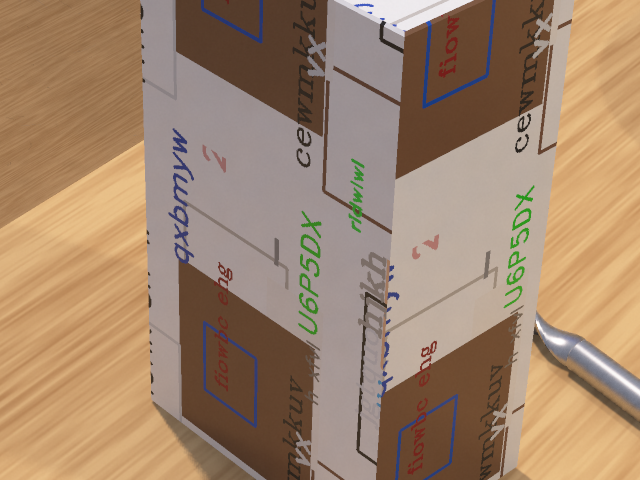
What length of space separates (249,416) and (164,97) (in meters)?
0.098

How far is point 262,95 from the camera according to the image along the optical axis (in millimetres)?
478

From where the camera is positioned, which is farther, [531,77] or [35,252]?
[35,252]

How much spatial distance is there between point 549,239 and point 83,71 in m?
1.659

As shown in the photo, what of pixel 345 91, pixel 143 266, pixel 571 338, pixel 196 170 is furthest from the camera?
pixel 143 266

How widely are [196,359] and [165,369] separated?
19 millimetres

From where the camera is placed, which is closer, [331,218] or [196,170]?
[331,218]

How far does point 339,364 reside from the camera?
0.500 metres

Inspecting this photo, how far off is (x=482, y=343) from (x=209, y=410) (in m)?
0.092

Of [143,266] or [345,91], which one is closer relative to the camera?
[345,91]

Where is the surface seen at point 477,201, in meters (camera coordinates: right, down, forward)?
(0.041, -0.010, 0.482)

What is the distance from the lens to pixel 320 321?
499mm

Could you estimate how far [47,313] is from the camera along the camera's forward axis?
0.619 metres

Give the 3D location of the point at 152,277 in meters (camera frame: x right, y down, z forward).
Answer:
(-0.049, 0.011, 0.554)

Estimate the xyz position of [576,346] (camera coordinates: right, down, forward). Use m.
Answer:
(0.082, 0.034, 0.596)

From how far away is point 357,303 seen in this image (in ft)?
1.585

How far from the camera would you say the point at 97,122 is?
217.4cm

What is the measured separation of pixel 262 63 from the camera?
47.3 centimetres

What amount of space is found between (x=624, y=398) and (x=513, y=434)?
0.047m

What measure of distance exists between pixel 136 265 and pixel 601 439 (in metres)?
0.171

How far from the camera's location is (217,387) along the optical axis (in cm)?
55.1

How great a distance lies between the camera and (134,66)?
89.79 inches

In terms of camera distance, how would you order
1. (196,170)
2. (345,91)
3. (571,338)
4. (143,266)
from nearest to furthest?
(345,91), (196,170), (571,338), (143,266)
